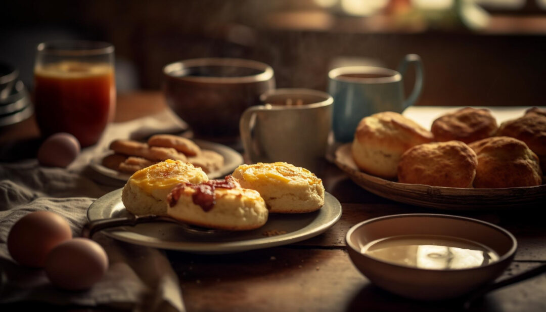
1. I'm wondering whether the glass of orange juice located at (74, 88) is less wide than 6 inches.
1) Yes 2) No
1)
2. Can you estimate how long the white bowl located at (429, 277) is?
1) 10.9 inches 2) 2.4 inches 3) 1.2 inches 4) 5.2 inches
4)
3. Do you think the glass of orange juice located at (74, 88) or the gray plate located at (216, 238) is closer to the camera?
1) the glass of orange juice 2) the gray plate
2)
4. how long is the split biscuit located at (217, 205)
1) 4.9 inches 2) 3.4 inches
2)
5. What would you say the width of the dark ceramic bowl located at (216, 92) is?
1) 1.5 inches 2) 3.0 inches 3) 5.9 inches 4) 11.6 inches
3)
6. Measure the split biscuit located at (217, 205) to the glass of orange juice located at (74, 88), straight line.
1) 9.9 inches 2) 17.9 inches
2)
